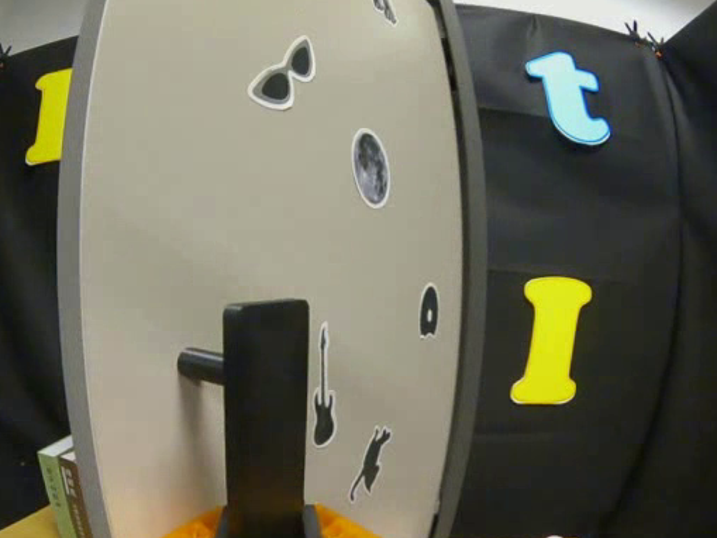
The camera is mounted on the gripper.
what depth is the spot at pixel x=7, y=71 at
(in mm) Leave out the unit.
885
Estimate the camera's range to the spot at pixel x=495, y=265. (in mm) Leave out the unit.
930
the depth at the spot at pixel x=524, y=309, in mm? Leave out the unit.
932
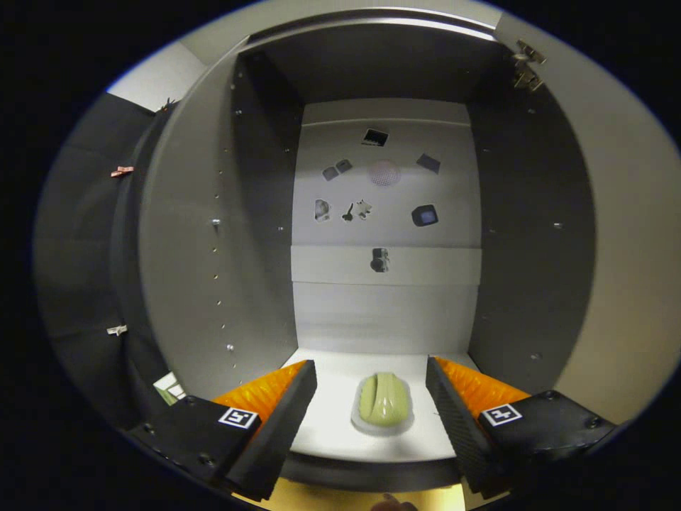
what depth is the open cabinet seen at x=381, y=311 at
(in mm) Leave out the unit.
389
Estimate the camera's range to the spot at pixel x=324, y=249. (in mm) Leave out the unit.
406
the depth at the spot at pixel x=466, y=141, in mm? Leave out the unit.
348
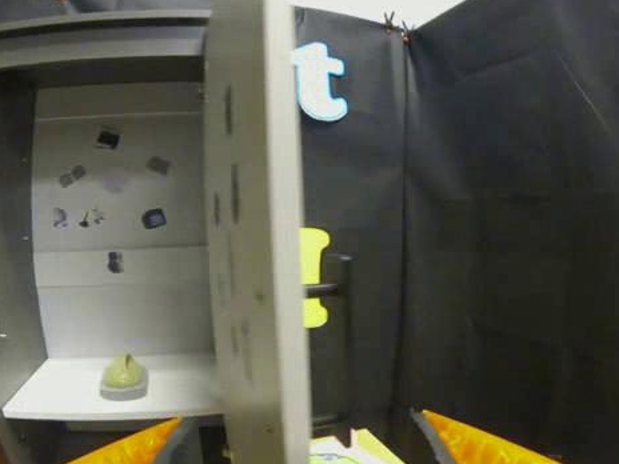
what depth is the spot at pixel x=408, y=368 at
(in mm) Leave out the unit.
1255
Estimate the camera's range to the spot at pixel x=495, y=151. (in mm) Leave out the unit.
1018
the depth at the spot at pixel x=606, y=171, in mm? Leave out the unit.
725
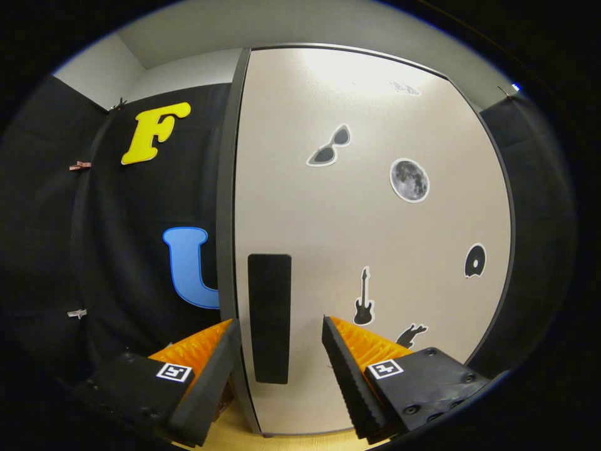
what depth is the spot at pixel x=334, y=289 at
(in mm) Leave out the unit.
154
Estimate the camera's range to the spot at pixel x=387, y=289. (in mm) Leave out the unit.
157
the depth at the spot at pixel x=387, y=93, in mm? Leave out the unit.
172
